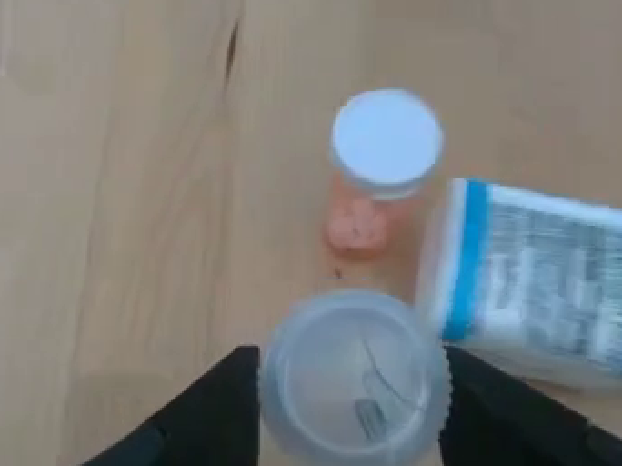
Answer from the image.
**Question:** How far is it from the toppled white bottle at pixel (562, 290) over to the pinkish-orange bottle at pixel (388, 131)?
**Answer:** 61 mm

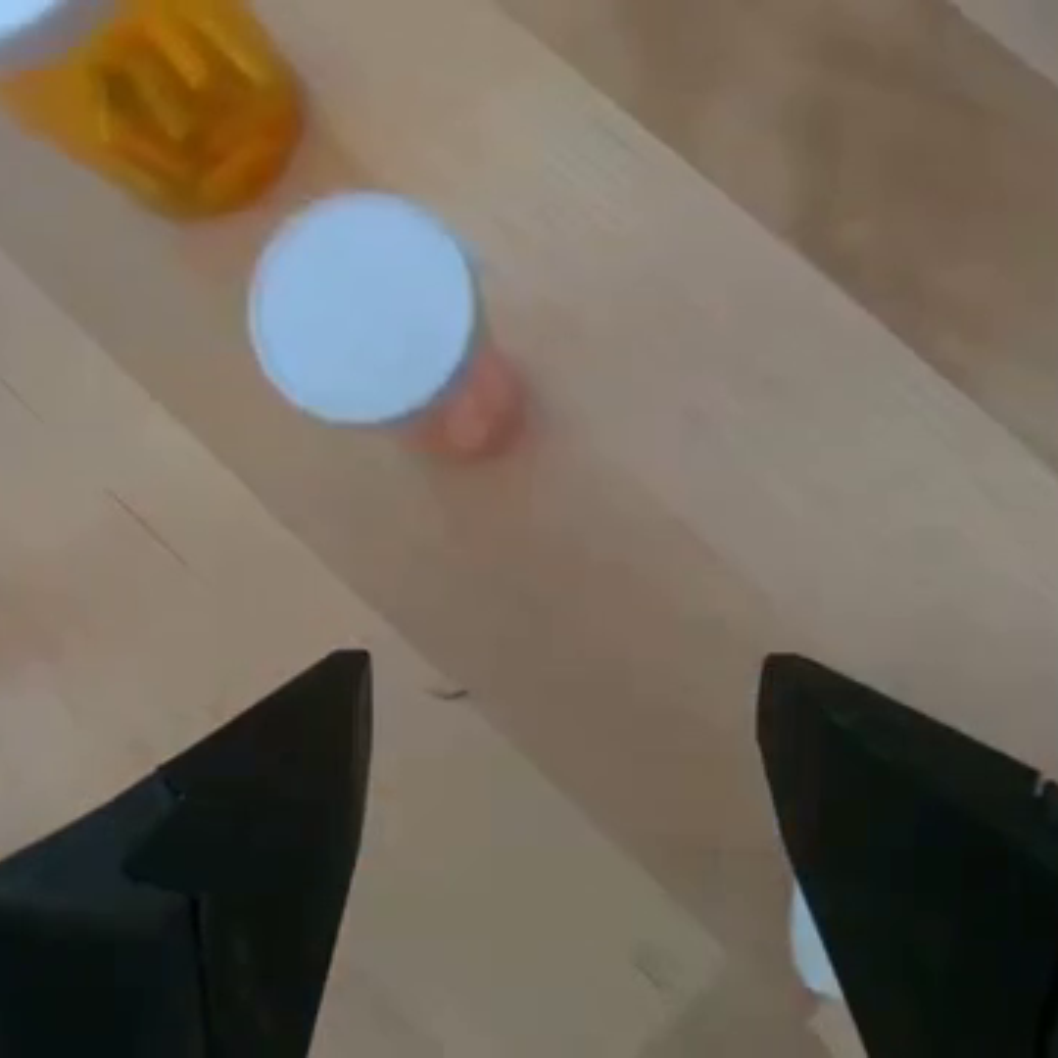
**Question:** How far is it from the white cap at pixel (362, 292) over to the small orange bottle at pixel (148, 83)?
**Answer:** 81 mm

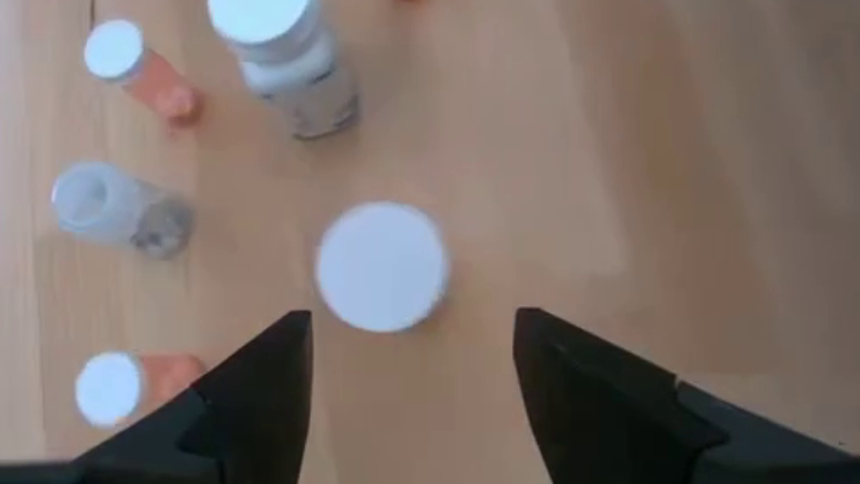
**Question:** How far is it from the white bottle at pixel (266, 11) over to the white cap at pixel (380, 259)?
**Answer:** 96 mm

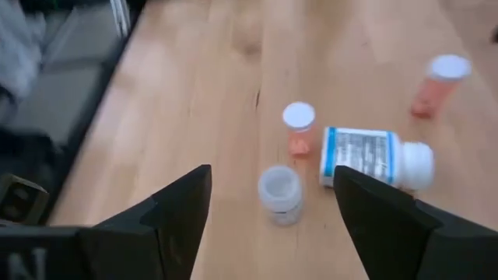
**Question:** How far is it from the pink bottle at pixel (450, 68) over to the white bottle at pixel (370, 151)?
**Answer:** 95 mm

